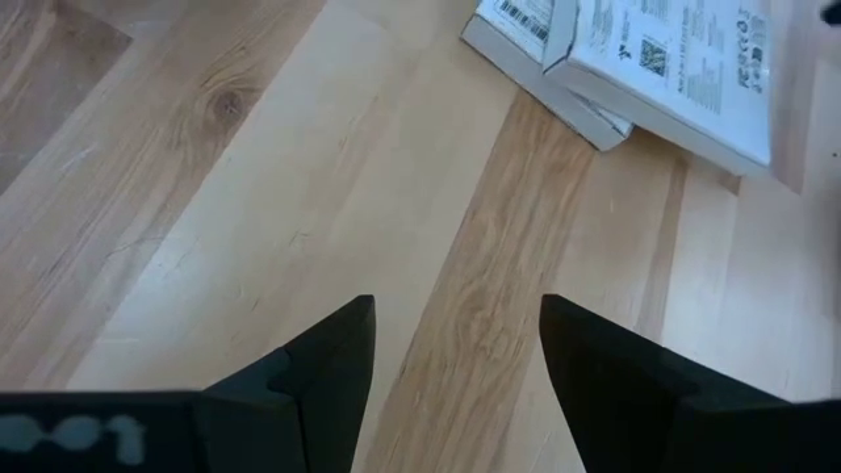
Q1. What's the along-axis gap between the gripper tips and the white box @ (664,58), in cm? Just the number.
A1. 9.5

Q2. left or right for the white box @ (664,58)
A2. right

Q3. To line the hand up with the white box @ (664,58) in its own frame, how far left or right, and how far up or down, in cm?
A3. right 9.0 / up 6.7

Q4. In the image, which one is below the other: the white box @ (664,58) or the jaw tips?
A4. the jaw tips

